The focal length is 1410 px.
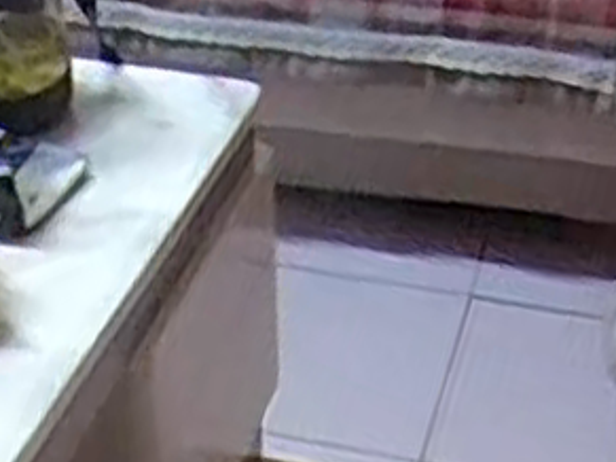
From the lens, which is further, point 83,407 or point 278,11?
point 278,11

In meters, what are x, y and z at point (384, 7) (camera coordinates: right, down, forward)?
(0.084, -0.247, 1.555)

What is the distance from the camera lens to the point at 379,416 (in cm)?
176.2

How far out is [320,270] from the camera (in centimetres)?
176.3

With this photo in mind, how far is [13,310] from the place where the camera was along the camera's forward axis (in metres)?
0.936

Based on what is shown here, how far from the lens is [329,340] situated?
1.769 metres

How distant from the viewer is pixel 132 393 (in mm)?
1059

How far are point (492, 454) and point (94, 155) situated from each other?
876mm

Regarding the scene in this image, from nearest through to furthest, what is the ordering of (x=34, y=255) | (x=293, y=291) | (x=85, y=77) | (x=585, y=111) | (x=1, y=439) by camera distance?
(x=1, y=439)
(x=34, y=255)
(x=85, y=77)
(x=585, y=111)
(x=293, y=291)

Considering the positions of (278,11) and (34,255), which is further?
(278,11)

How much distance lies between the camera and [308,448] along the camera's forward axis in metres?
1.449

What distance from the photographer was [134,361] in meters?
1.023

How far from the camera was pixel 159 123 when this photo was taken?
1136 millimetres

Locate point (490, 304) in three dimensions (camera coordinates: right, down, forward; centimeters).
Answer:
(22.3, 8.9, 172.4)

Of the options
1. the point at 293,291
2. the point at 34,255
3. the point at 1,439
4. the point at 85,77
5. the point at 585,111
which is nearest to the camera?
the point at 1,439

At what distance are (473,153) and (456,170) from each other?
0.048 meters

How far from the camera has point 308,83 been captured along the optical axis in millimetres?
1637

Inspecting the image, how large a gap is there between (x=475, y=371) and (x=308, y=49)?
1.510 feet

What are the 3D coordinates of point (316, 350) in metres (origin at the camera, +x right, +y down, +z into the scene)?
(0.011, 0.150, 1.768)

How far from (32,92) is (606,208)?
84.2 centimetres

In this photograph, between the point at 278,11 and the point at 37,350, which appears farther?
the point at 278,11

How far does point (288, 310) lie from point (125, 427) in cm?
70.8

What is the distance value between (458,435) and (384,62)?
491 millimetres
